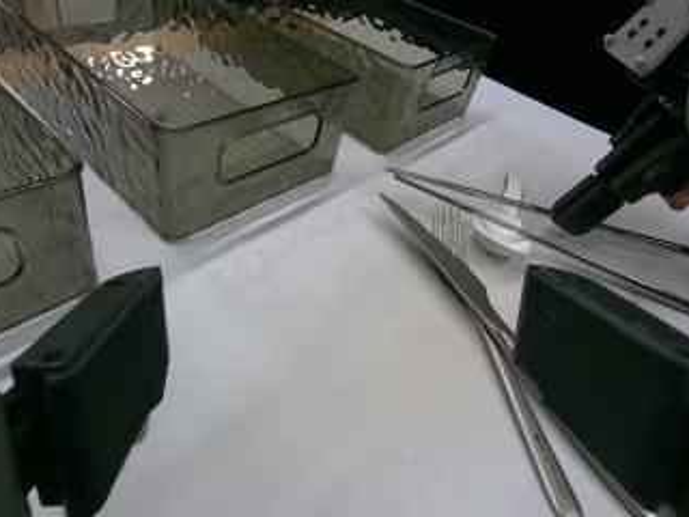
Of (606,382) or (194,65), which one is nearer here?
(606,382)

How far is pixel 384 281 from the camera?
29.2cm

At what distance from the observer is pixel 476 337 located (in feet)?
0.904

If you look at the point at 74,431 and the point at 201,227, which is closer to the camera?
the point at 74,431

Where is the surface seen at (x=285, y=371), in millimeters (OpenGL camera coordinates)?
(-30, -56, -229)

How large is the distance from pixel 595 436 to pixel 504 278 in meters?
0.249

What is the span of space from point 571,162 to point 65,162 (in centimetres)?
44.2

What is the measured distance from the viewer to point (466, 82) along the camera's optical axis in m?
0.450

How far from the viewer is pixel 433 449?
219 millimetres

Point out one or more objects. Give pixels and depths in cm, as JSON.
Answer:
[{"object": "knife", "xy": [463, 283], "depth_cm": 28.7}]

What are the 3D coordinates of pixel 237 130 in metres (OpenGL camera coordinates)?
(-0.059, 0.071, -0.253)

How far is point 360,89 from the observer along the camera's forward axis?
0.382 meters

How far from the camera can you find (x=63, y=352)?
62 mm

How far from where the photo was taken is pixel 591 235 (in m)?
0.383

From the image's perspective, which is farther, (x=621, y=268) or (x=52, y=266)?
(x=621, y=268)

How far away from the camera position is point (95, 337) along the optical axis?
66mm

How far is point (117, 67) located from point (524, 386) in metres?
0.422

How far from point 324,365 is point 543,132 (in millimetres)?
394
